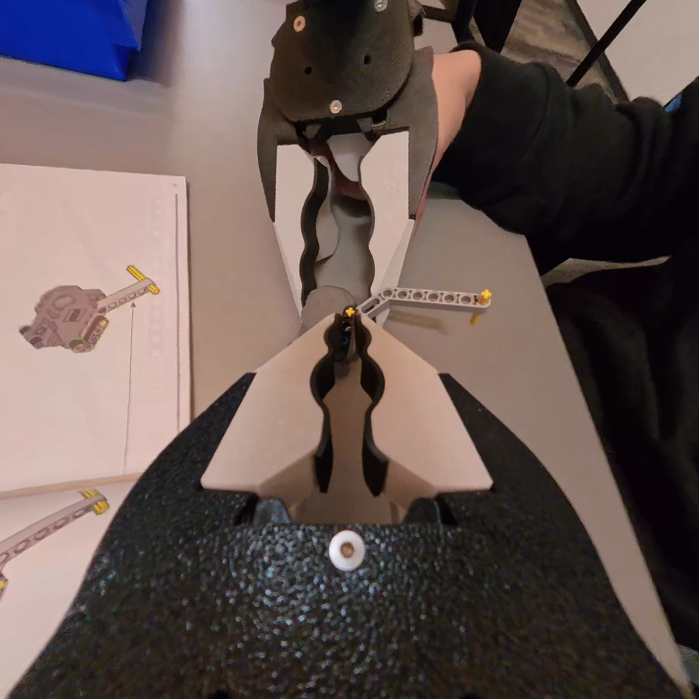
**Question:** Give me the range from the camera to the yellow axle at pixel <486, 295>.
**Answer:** That's 14.8 centimeters.

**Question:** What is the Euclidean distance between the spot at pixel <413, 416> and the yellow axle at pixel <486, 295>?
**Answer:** Close to 9.6 centimeters.

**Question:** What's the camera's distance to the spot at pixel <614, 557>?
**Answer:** Somewhere near 20.7 centimeters.

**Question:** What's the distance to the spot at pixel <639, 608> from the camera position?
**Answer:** It's roughly 20.0 centimeters from the lens.

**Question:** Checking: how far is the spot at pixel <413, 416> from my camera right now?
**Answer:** It's roughly 8.1 centimeters from the lens.

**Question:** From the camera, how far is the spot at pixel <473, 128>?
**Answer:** 21.1 centimeters from the camera.

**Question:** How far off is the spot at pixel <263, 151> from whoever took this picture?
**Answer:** I'd say 16.7 centimeters.

